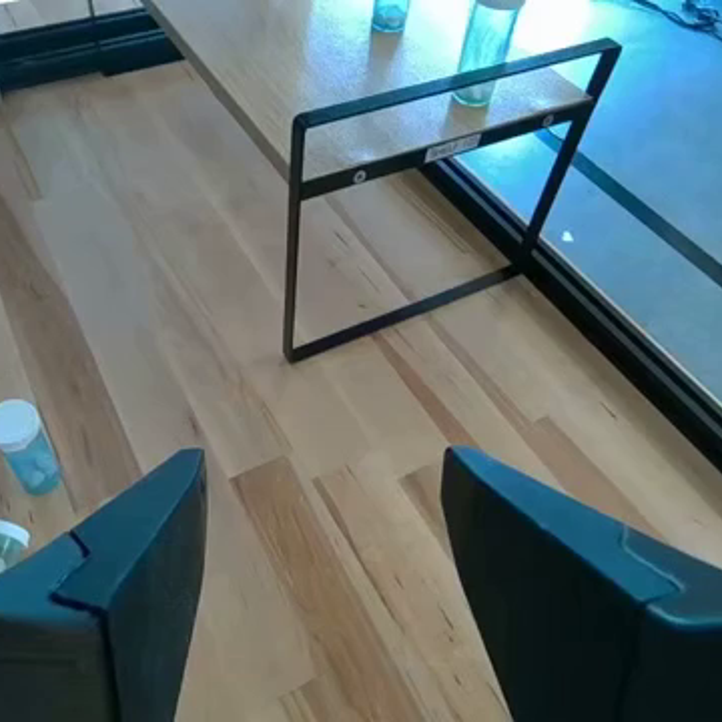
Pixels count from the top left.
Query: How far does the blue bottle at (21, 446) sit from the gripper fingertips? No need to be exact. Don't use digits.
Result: Twenty-six centimetres
